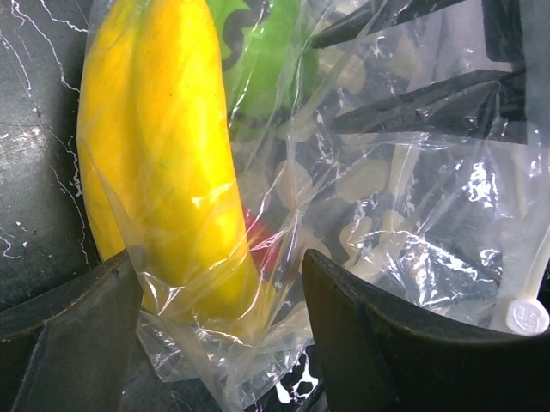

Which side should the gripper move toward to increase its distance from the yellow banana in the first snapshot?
right
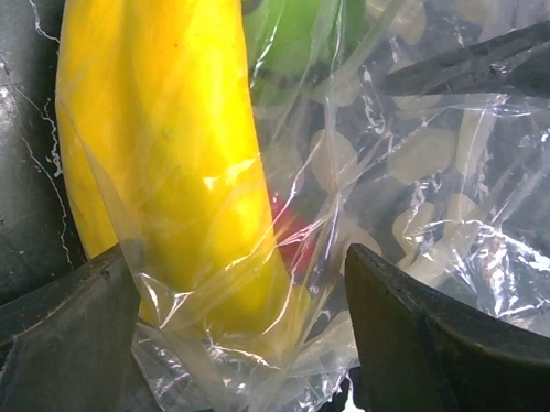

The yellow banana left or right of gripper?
left
